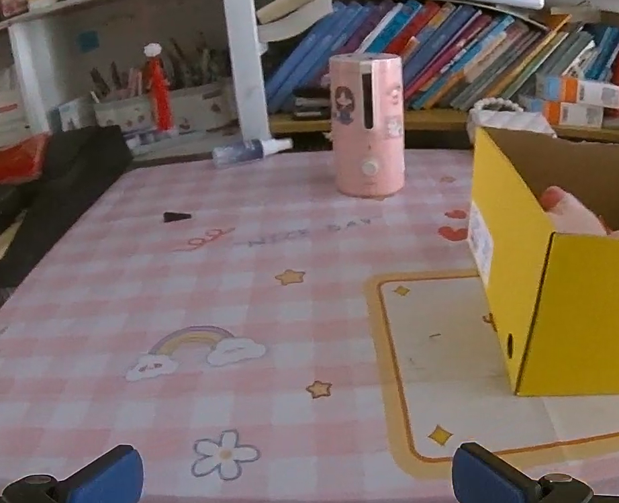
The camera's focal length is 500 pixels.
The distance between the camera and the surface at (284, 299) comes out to 0.41 m.
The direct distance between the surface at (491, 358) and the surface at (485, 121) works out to 0.46 m.
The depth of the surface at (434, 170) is 0.65 m.
